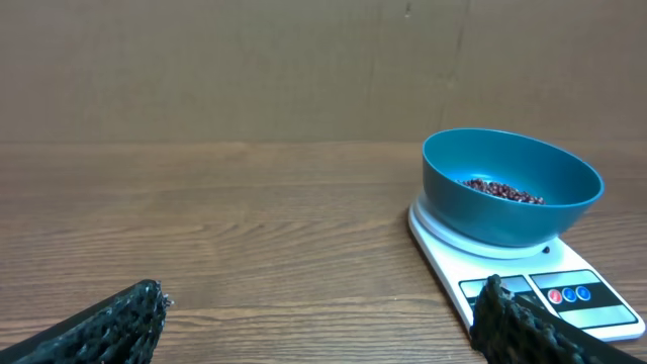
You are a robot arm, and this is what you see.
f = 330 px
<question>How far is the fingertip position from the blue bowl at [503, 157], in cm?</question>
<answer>38.5 centimetres</answer>
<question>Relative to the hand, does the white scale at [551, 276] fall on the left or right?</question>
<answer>right</answer>
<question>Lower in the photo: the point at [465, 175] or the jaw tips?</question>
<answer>the jaw tips</answer>
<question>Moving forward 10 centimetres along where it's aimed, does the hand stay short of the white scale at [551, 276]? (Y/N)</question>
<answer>Y</answer>
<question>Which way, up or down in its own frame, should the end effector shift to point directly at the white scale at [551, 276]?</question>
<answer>down</answer>
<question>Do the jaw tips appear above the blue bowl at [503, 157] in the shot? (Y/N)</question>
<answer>N</answer>
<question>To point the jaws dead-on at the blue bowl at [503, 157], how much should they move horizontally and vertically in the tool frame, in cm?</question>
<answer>right 22.1 centimetres, then down 7.7 centimetres</answer>
